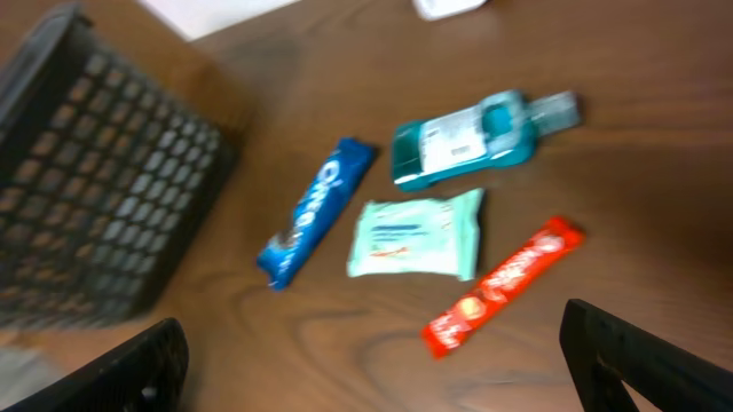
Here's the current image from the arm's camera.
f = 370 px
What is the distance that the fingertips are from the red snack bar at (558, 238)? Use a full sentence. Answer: The distance from the fingertips to the red snack bar at (558, 238) is 0.250 meters.
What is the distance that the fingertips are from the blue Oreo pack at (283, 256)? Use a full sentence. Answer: The distance from the fingertips to the blue Oreo pack at (283, 256) is 0.350 meters.
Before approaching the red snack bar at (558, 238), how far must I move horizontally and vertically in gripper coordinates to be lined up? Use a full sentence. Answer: The sideways and vertical offset from the gripper's axis to the red snack bar at (558, 238) is 0.152 meters to the right and 0.074 meters down.
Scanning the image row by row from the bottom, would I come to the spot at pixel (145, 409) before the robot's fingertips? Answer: Yes.
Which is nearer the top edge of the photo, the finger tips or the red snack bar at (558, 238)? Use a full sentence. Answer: The red snack bar at (558, 238) is nearer the top of the photo than the finger tips.
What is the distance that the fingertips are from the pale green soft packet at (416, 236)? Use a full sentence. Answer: The distance from the fingertips to the pale green soft packet at (416, 236) is 0.258 meters.
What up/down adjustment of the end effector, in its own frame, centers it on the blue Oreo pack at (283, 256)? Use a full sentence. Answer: The up/down offset of the blue Oreo pack at (283, 256) from the tool axis, in the tool frame, is 0.163 meters down.
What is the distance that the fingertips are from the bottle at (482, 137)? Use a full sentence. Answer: The distance from the fingertips to the bottle at (482, 137) is 0.278 meters.
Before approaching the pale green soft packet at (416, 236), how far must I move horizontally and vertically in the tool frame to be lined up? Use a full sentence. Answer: To center the pale green soft packet at (416, 236) on the tool axis, the gripper moves 0.048 meters to the right and 0.101 meters down.
